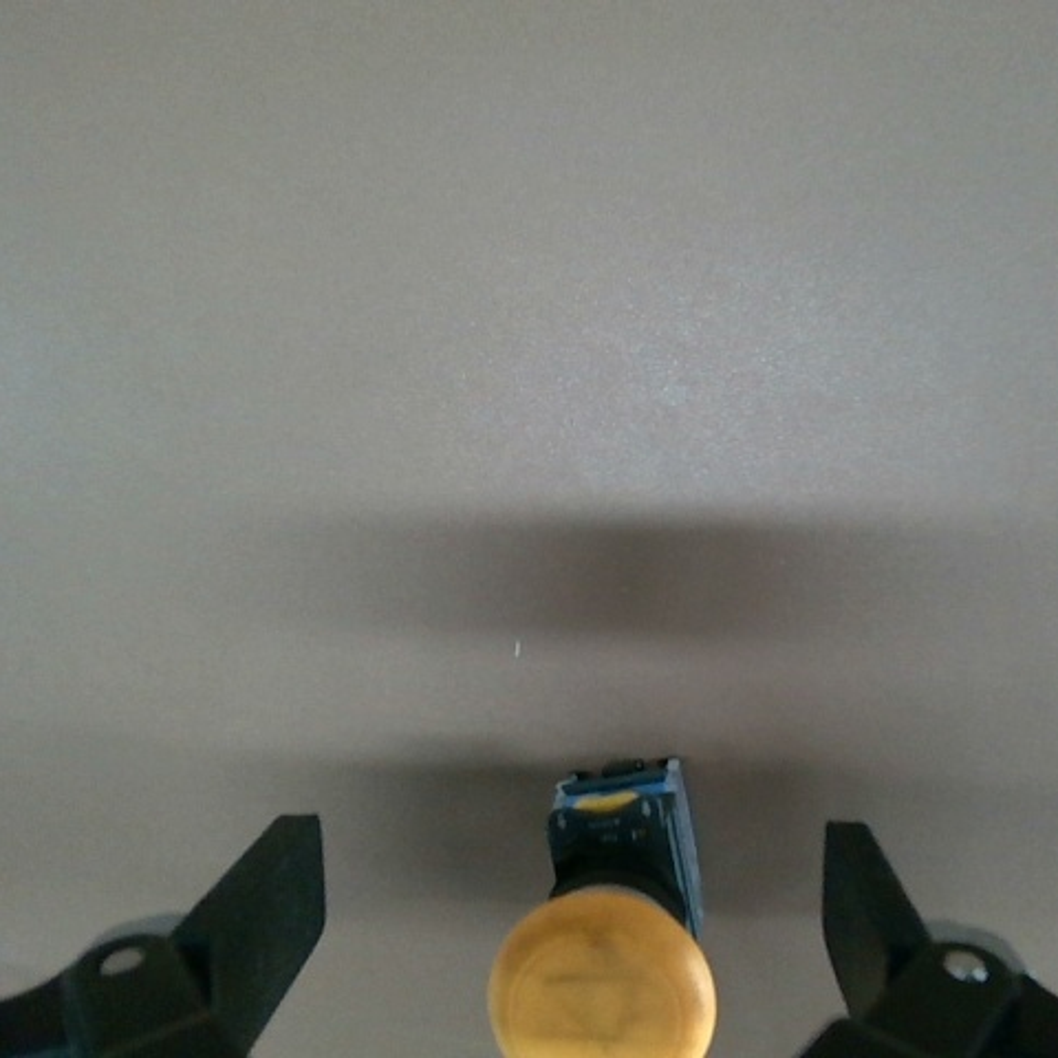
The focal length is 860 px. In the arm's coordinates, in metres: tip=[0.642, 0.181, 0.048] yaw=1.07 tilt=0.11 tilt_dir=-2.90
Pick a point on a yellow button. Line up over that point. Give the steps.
Yellow button: at (600, 995)
Where the gripper would land: (582, 842)
Error right in the picture ≈ 0.007 m
Error up in the picture ≈ -0.015 m
Picture right, in the arm's axes = (cos(yaw), sin(yaw)) = (cos(1.07), sin(1.07)) = (0.480, 0.877)
Picture up, in the arm's axes = (-sin(yaw), cos(yaw)) = (-0.877, 0.480)
Move = error right × picture right + error up × picture up = 0.007 × (0.480, 0.877) + (-0.015) × (-0.877, 0.480) = (0.017, -0.001) m
Goal = tip + move = (0.642, 0.181) + (0.017, -0.001) = (0.659, 0.180) m
Length of the move = √(0.017² + (-0.001)²) = 0.017 m
Already lined up (within 0.02 m)? 0.017 < 0.02, so yes
